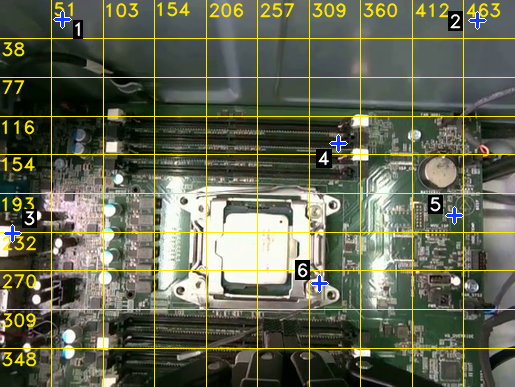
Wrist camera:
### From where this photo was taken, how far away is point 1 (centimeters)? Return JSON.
{"value_cm": 13.1}

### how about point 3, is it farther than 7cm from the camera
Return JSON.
{"value": true}

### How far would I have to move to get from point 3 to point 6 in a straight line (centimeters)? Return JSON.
{"value_cm": 17.8}

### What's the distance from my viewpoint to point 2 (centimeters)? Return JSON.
{"value_cm": 11.8}

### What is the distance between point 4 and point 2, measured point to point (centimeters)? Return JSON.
{"value_cm": 9.3}

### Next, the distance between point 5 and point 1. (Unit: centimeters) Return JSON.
{"value_cm": 23.4}

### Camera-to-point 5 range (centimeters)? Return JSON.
{"value_cm": 20.1}

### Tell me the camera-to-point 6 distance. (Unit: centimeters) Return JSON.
{"value_cm": 19.3}

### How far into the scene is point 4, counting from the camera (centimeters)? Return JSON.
{"value_cm": 20.0}

